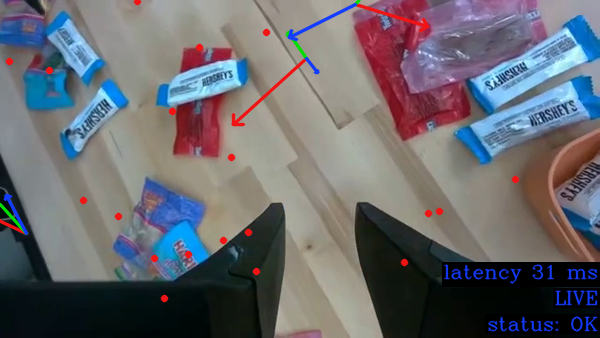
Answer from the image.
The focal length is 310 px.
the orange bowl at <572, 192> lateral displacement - right by 178 millimetres
